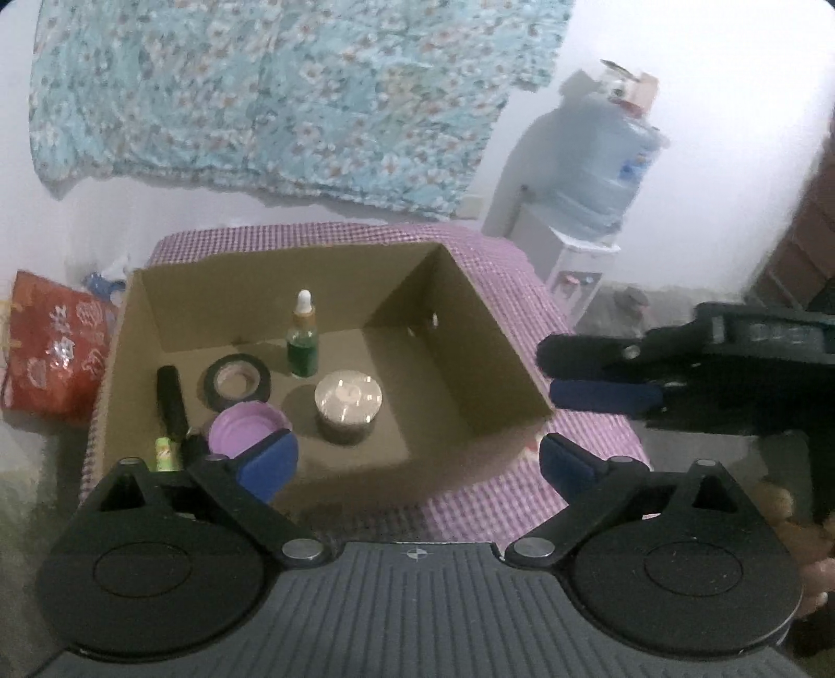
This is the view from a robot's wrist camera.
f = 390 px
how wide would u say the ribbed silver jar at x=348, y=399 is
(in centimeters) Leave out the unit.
5.3
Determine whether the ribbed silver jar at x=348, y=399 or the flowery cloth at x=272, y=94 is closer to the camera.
ribbed silver jar
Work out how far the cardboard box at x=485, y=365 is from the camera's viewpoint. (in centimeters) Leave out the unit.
34.1
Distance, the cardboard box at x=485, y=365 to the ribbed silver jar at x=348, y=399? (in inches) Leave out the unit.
4.8
